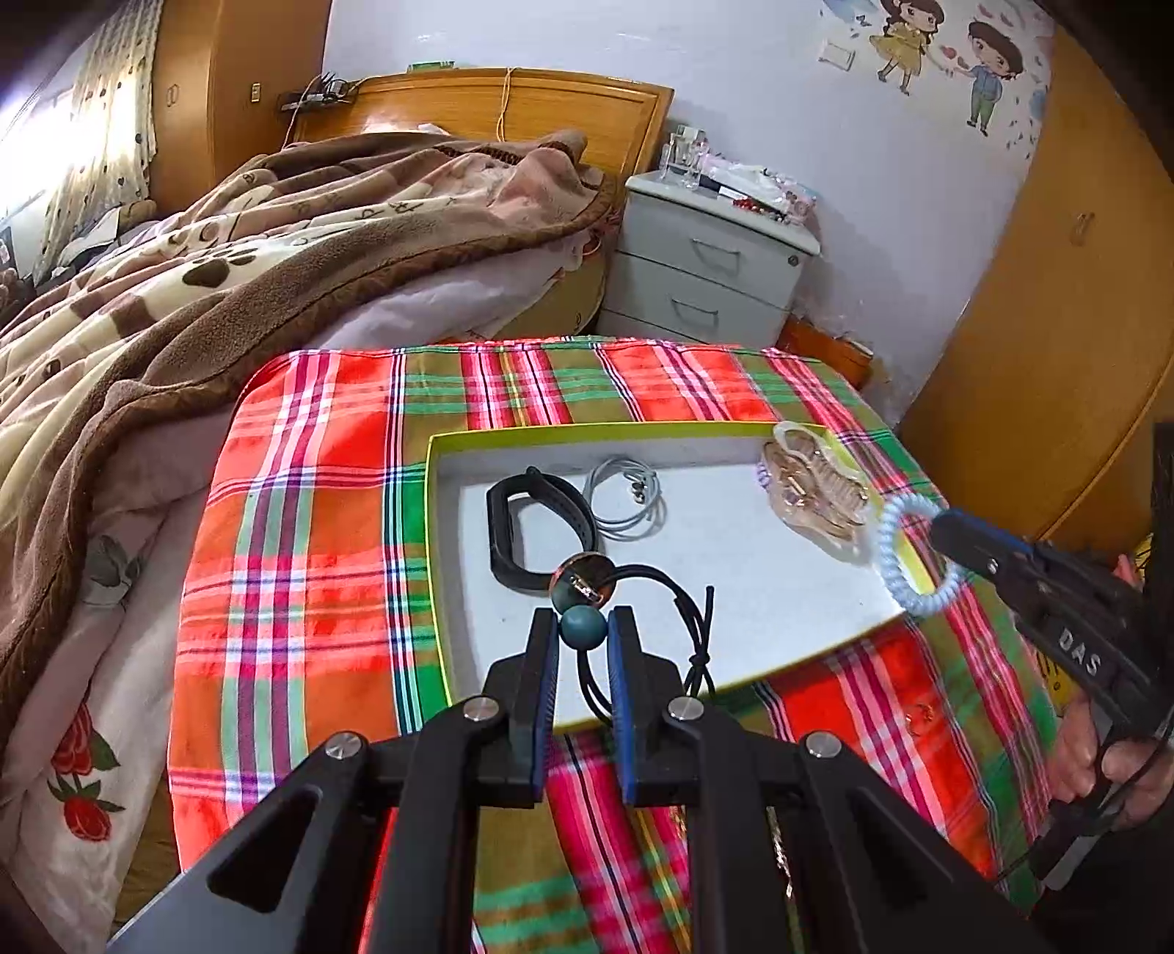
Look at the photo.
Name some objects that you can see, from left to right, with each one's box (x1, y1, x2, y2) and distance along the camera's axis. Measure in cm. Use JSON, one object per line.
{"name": "white shallow box", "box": [426, 422, 901, 730], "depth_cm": 23.2}
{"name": "black wristband", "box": [486, 467, 599, 594], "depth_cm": 23.3}
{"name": "gray coiled cable", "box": [583, 456, 663, 541], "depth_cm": 26.3}
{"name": "gray nightstand", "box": [597, 172, 820, 348], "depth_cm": 80.2}
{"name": "beige hair claw clip", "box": [758, 422, 869, 542], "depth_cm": 25.4}

